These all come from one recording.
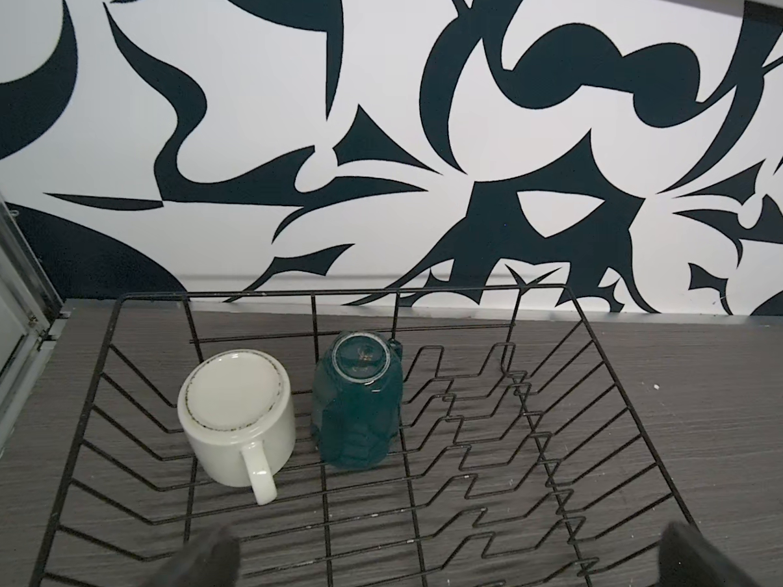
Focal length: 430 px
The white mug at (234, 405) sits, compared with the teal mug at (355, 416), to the left in the photo.
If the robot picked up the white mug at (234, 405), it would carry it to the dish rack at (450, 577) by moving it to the right in the frame.
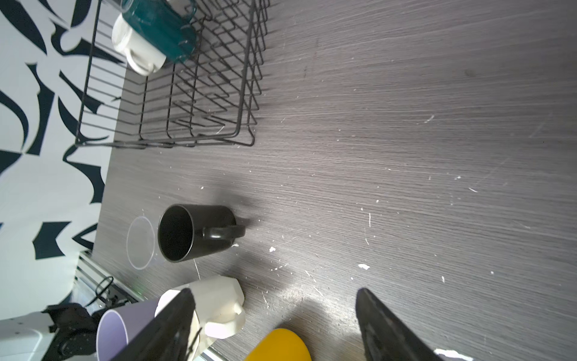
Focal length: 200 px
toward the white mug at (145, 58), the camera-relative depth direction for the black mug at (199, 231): farther
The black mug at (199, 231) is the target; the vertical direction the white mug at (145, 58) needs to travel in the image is down.
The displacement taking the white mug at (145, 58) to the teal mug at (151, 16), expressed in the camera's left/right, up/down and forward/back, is 6.6cm right, 1.9cm up and 8.5cm back.
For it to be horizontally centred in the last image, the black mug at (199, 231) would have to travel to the right.
